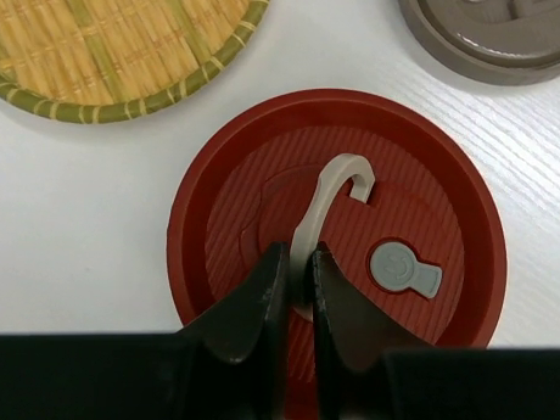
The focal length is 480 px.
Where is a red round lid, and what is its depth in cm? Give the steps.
Location: (244, 197)
Edges: (175, 198), (500, 227)
Size in pixels = √((500 − 175)² + (227 − 198)²) = 326 px
Physical size ≈ 10.8 cm
Distance from the camera = focal length × physical size / size in pixels = 480 × 10.8 / 326 = 15.9 cm
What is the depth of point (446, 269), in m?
0.158
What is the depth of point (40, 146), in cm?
24.7
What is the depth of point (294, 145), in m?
0.171
